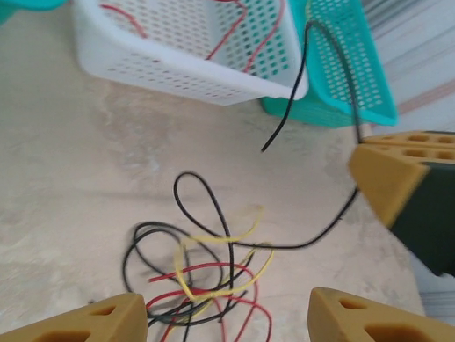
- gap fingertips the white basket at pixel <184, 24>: 421 millimeters
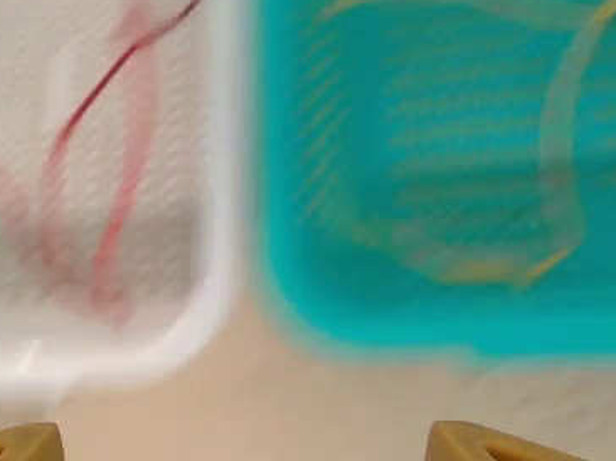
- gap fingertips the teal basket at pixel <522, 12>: 308 millimeters
